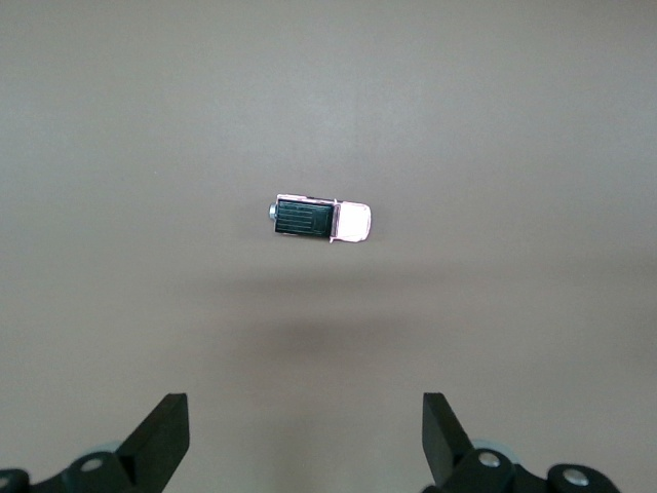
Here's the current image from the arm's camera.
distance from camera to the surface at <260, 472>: 61 cm
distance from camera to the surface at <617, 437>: 60 cm
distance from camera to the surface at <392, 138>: 53 cm
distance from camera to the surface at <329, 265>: 56 cm
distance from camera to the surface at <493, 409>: 59 cm
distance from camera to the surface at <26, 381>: 58 cm
